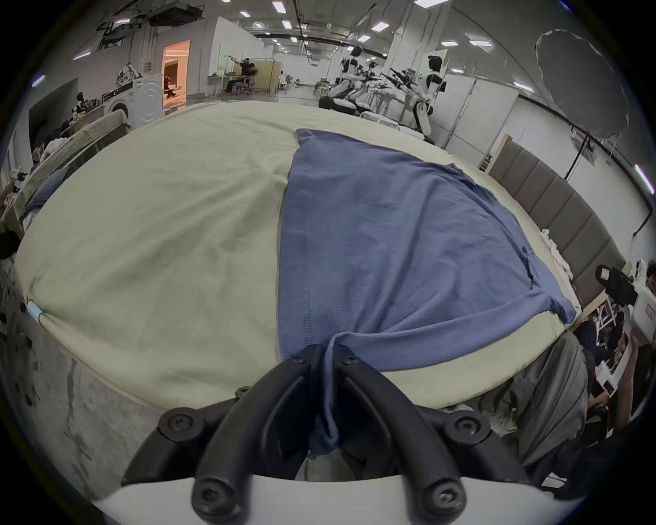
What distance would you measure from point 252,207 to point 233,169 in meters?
0.094

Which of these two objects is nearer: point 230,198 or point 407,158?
point 230,198

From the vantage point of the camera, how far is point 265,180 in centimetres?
20.8

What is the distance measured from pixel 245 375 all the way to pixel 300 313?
5.7cm

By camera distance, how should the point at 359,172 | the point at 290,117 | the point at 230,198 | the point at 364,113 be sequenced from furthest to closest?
the point at 364,113, the point at 290,117, the point at 359,172, the point at 230,198

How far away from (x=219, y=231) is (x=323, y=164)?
186 mm

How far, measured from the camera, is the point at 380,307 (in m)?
0.152

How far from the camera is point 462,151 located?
7.629ft

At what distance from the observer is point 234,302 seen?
0.125 meters

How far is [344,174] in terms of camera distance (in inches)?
9.99

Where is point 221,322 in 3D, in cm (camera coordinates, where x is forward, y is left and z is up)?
(11.3, 7.1, -3.9)

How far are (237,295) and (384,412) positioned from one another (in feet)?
0.381

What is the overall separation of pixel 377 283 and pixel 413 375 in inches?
3.29

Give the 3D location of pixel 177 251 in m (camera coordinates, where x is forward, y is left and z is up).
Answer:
(0.131, 0.126, 0.010)

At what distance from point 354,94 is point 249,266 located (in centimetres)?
542.5

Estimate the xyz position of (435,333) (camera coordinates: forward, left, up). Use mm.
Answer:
(143, -92, -60)

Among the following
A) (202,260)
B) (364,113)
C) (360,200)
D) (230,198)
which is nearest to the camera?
(202,260)

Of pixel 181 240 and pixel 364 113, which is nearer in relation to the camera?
pixel 181 240

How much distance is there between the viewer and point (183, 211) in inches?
6.09

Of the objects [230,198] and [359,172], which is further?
[359,172]

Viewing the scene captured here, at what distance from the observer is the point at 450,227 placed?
0.834ft

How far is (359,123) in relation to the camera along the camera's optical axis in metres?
0.655

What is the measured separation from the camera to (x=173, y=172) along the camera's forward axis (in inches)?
7.58
